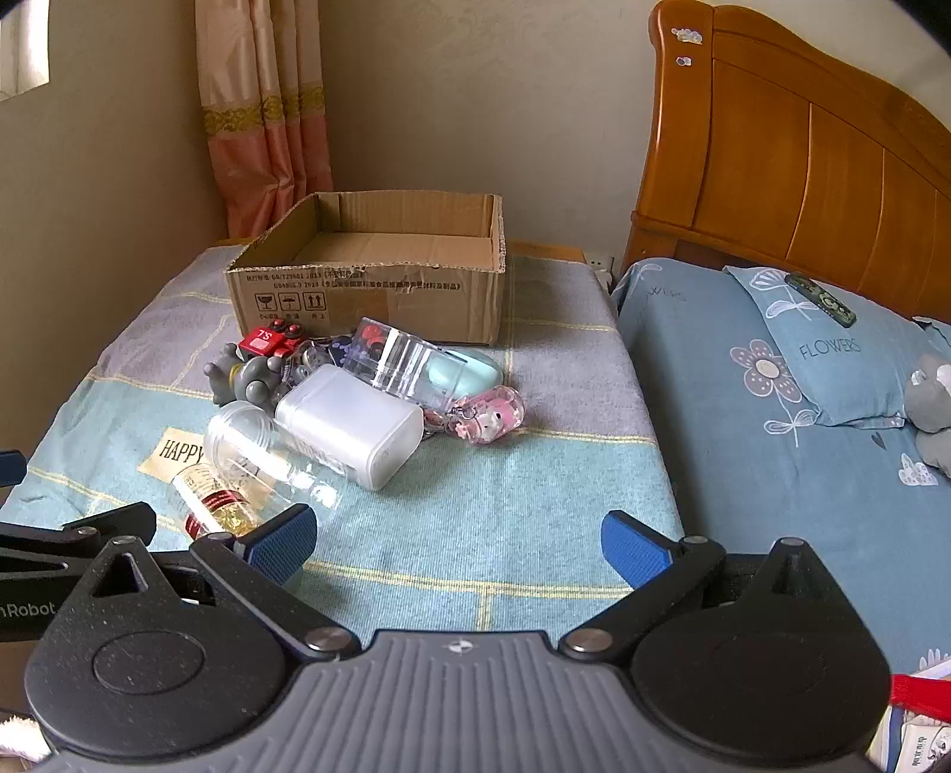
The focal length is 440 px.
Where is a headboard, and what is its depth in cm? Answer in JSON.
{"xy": [784, 157], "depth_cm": 62.5}
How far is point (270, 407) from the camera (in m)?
0.307
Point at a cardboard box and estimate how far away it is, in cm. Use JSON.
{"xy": [361, 272], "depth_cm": 34.9}
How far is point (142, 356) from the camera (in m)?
0.366
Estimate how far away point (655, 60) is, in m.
0.625
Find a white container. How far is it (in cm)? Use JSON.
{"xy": [364, 430], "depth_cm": 26.8}
